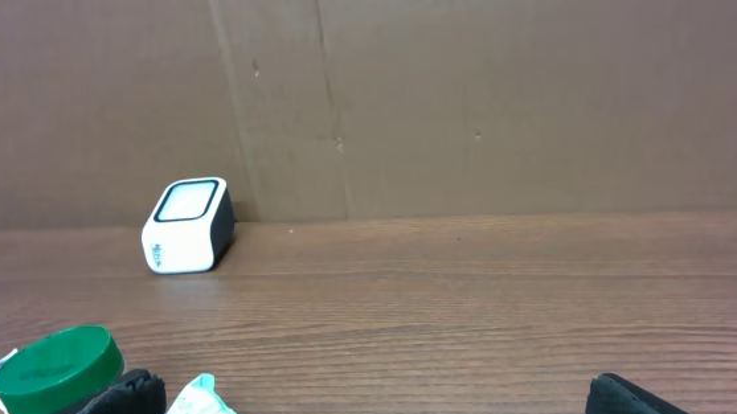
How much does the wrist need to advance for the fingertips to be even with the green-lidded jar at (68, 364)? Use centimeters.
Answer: about 14.2 centimeters
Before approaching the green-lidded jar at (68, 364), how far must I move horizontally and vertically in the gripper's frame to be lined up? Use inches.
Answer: left: 8.0 inches, down: 4.6 inches
